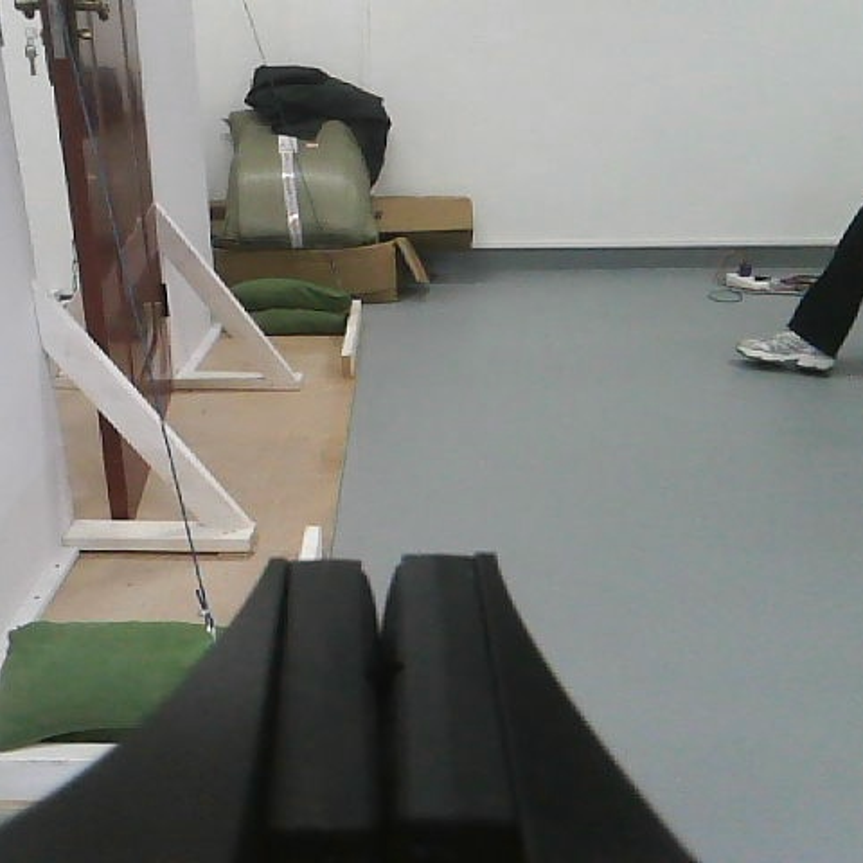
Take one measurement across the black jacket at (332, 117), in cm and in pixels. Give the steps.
True span ≈ 61.5 cm
Edge pixels: (254, 76), (386, 146)
Apparent span = √((386 − 254)² + (146 − 76)²) = 149 px
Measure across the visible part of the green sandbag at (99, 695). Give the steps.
True span ≈ 16.4 cm
Edge pixels: (99, 622), (99, 739)
Apparent span = 739 − 622 = 117 px
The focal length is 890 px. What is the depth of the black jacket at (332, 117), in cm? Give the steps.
Distance = focal length × true span / apparent span = 890 × 61.5 / 149 = 367.3 cm
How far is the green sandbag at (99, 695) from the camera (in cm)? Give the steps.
Distance = focal length × true span / apparent span = 890 × 16.4 / 117 = 124.8 cm
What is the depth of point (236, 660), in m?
0.101
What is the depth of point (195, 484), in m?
1.831
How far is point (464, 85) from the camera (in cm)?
387.8
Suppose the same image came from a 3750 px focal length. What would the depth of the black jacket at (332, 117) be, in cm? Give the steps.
Distance = focal length × true span / apparent span = 3750 × 61.5 / 149 = 1547.8 cm
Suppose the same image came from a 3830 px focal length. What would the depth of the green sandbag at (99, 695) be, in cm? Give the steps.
Distance = focal length × true span / apparent span = 3830 × 16.4 / 117 = 536.9 cm
